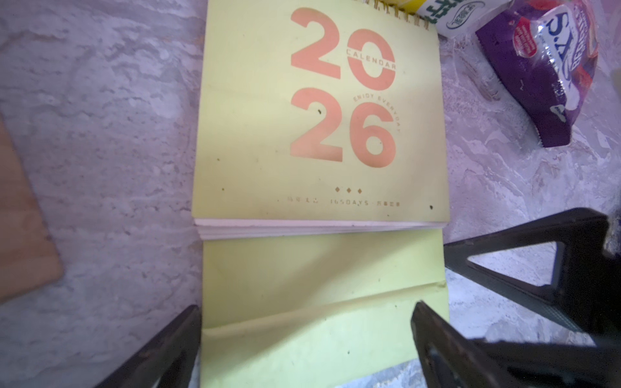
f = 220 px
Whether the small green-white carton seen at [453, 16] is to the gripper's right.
yes
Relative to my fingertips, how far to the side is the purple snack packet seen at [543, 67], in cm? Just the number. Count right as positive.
20.0
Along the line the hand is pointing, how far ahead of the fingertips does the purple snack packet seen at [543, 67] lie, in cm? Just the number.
14.6
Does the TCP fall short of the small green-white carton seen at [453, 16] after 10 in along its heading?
no
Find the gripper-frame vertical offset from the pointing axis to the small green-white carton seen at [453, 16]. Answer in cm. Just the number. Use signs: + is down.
-12.3
